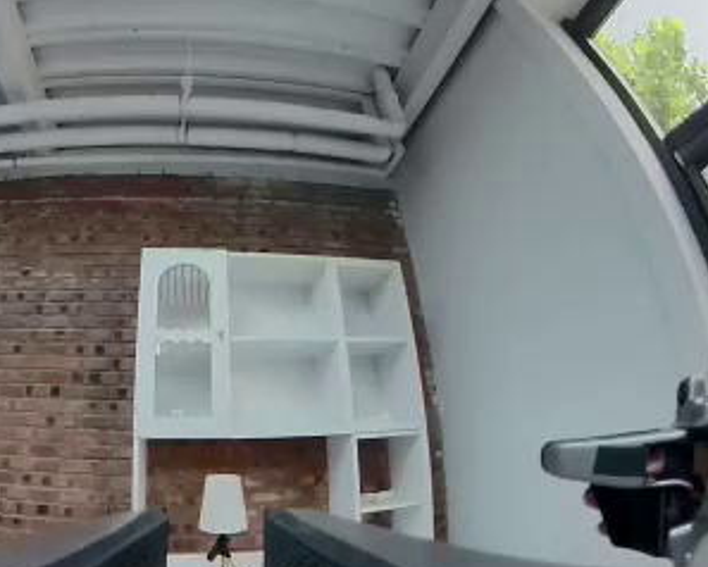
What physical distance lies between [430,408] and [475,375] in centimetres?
28.7

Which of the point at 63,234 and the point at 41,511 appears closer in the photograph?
the point at 41,511

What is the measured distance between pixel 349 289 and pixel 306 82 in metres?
1.103

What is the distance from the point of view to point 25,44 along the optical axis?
99.3 centimetres

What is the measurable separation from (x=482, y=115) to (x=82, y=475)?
2.185m

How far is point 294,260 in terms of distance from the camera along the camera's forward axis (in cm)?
135.4

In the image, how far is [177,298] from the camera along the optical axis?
107.2cm

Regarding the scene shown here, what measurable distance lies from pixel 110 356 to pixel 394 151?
63.42 inches

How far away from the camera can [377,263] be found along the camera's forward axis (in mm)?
1493

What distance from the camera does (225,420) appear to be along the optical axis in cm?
97.4

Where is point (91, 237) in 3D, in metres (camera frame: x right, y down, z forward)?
(-1.127, -0.246, 1.306)

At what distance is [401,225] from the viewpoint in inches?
82.19

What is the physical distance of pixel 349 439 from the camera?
117.5 centimetres

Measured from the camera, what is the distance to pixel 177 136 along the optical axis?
1387 millimetres

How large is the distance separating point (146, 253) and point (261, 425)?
30.05 inches

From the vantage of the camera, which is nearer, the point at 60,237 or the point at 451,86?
the point at 60,237

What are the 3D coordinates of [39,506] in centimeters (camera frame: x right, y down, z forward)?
(-107.2, 81.6, 79.7)

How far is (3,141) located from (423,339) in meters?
2.170

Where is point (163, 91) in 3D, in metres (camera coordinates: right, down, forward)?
(-0.863, -1.000, 1.536)

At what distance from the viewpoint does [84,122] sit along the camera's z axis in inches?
50.94
